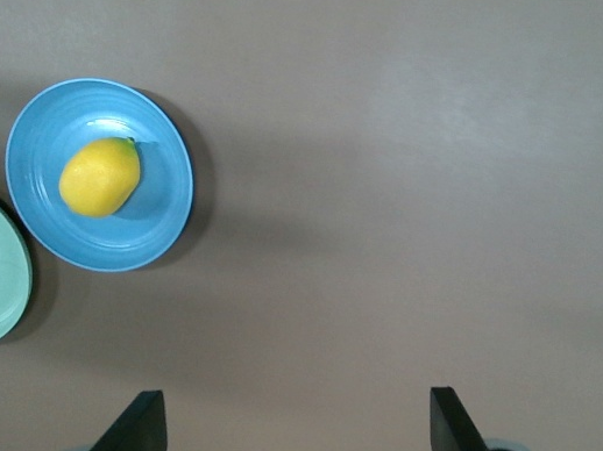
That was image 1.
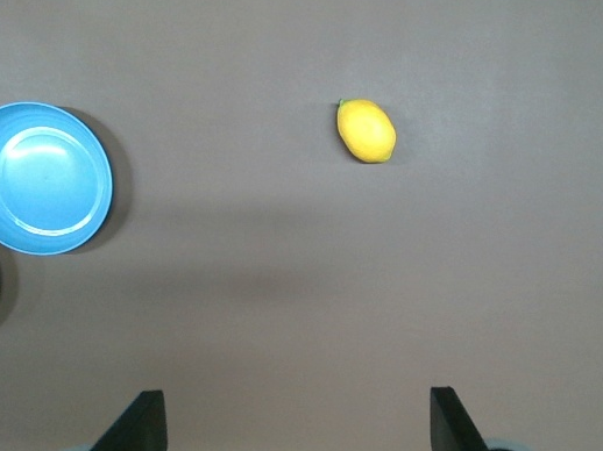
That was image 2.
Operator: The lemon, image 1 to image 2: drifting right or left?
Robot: right
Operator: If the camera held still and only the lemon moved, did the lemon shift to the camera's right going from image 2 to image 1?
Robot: no
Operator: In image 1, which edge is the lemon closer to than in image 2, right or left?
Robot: left
